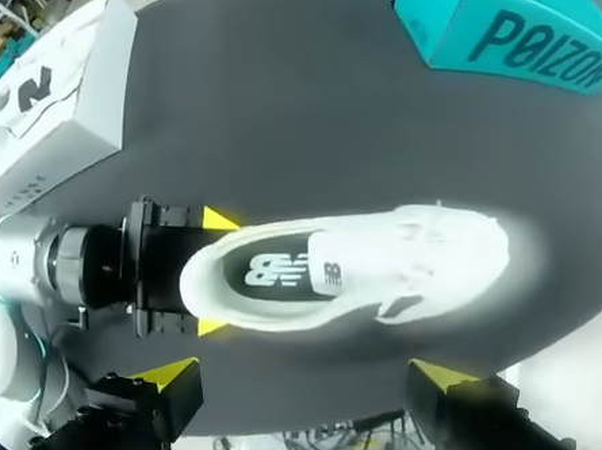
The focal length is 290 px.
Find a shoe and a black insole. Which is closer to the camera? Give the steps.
Shoe: at (414, 264), depth ≈ 19.5 cm
Black insole: at (267, 270), depth ≈ 24.2 cm
Depths: 19.5 < 24.2
Closer to the camera: shoe
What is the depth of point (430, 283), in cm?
20.4
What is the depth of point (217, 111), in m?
0.288
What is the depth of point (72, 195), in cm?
29.7
